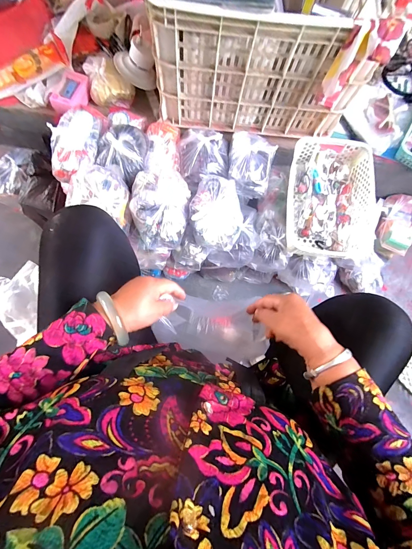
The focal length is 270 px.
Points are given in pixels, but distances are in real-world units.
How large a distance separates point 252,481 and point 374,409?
0.187 meters

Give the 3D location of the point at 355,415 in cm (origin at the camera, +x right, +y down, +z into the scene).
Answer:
(16.4, 15.6, 30.1)

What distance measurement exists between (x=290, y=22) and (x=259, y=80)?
5.31 inches

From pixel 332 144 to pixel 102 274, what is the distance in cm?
65.9

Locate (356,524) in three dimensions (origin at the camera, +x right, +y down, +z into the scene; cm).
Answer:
(10.7, 17.7, 19.3)

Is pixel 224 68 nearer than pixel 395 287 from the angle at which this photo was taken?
Yes

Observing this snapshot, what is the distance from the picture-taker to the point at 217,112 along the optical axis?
715 mm

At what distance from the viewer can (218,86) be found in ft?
2.084

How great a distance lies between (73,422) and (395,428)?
12.55 inches

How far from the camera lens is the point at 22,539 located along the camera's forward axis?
0.141 meters

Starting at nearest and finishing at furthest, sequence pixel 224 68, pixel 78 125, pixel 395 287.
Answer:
pixel 224 68 < pixel 78 125 < pixel 395 287

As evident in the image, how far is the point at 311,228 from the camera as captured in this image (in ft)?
2.381

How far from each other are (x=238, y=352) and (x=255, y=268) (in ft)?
0.860

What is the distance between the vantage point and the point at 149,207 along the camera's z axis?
0.617 metres

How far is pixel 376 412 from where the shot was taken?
0.297m

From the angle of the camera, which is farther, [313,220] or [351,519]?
[313,220]

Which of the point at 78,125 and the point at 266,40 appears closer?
the point at 266,40

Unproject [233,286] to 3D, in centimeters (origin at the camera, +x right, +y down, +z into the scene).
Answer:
(8.5, 3.9, 85.9)

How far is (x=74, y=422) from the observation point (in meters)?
0.206

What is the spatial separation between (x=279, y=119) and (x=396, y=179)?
0.483 m

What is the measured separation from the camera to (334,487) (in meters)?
0.222

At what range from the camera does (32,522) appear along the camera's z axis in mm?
148

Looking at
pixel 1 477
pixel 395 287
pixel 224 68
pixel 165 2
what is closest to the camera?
pixel 1 477
